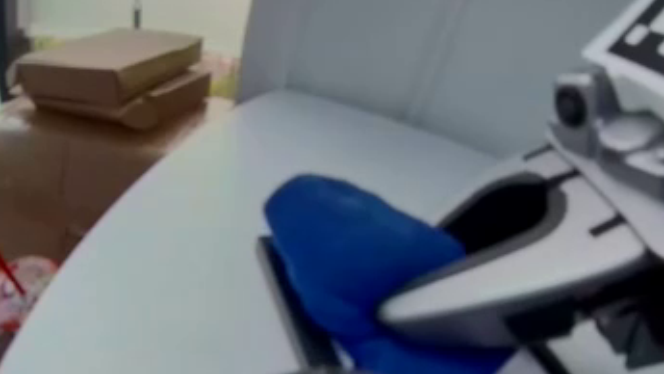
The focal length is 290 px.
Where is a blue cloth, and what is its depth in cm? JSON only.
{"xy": [347, 249], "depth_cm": 11.5}
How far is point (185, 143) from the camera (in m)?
0.261
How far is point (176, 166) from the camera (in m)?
0.226
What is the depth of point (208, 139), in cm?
27.9
